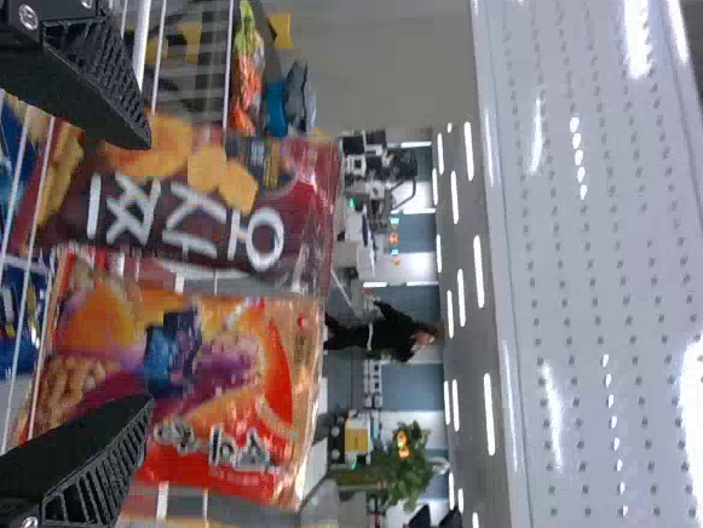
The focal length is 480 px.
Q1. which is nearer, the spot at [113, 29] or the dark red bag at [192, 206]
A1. the spot at [113, 29]

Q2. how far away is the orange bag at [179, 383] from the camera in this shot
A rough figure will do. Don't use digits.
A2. thirty-four centimetres

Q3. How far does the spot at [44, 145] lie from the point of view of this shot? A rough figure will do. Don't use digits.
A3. thirty-six centimetres

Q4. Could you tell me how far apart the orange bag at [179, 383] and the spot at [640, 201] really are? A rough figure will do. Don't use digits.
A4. forty centimetres

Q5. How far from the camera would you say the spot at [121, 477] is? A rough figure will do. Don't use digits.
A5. twelve centimetres

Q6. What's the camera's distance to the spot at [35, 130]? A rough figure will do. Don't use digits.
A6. thirty-six centimetres

